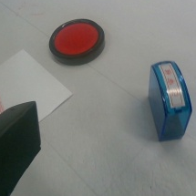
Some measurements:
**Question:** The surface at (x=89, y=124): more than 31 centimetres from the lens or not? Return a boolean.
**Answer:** False

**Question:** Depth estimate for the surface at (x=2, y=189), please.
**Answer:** 6.9 centimetres.

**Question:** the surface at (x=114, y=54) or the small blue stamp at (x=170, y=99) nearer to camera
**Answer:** The small blue stamp at (x=170, y=99).

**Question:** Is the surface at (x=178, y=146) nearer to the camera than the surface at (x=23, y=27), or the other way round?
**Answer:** The surface at (x=178, y=146).

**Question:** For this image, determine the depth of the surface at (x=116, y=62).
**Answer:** 23.3 centimetres.

